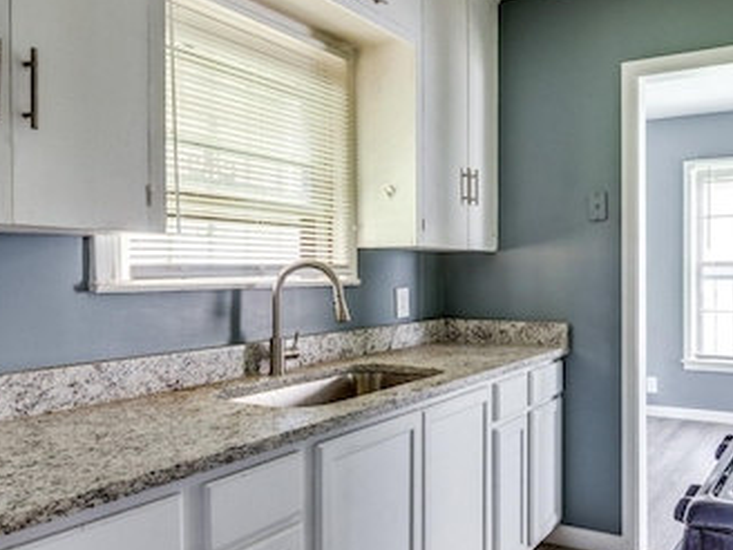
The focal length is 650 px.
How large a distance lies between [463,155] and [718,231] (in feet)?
10.4

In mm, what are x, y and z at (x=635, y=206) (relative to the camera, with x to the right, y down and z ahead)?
(1161, -295, 2643)

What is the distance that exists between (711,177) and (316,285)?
3.83 metres

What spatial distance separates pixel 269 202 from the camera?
7.75ft

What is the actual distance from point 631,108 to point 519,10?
0.75 m

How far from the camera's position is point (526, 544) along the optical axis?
2.55 meters

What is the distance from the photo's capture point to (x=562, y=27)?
2.87m

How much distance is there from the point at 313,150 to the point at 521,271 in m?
1.11

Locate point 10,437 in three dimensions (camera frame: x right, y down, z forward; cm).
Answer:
(-70, 33, 150)

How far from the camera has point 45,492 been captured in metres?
1.11

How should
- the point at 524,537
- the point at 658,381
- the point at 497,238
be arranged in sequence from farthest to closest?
the point at 658,381 → the point at 497,238 → the point at 524,537

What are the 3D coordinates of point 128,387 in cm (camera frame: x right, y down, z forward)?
(-60, 30, 189)

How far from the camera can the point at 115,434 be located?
148cm

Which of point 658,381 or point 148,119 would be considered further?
point 658,381

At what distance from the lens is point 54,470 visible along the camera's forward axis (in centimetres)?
123

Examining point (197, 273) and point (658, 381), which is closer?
point (197, 273)

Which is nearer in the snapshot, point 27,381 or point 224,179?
point 27,381

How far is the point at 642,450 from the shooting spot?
8.64 ft

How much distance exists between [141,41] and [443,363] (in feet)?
4.61

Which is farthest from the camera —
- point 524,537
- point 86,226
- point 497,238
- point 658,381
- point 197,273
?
point 658,381

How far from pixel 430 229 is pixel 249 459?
4.54 feet

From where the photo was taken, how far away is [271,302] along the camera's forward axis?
7.62 ft

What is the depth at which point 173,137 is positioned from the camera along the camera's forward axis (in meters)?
2.08
